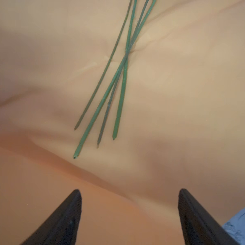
### From where the fingers are now, what move reaches the stems at pixel (122, 96)? Give all three directions. Round it.
left 1 cm, up 2 cm, forward 15 cm

